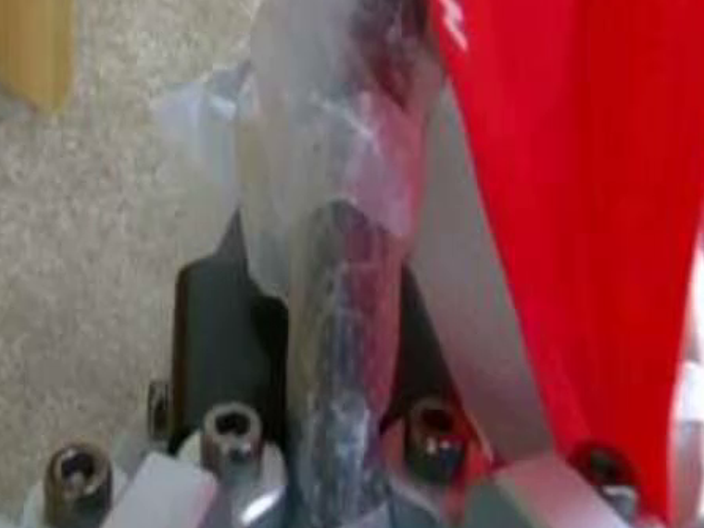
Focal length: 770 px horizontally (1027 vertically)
**Question:** Distance of the point at [227, 327] from the lens? Round it.
**Answer:** I'd say 12 cm.

**Question:** Out of the point at [134, 180] and the point at [307, 380], which one is the farther away?
**Answer:** The point at [134, 180], by depth.

**Question:** Tell me the distance from the camera to the point at [54, 251]. Round it.
**Answer:** That's 43 cm.

**Question:** Is distance camera to the point at [197, 513] smaller than 20 cm?
**Answer:** yes

